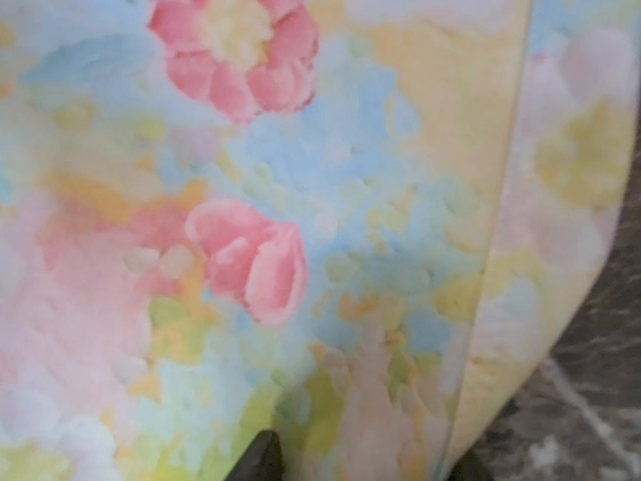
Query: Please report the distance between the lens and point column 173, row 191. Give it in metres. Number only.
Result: 0.103
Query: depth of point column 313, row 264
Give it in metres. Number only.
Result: 0.099
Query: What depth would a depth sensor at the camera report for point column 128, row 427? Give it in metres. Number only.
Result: 0.101
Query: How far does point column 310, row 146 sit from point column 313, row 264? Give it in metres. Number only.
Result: 0.031
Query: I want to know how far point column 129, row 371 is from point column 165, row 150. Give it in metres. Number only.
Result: 0.059
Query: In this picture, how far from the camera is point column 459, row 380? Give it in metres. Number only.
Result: 0.084
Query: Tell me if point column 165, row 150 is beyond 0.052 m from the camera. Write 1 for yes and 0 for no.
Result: 1
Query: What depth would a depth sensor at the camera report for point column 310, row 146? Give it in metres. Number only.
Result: 0.099
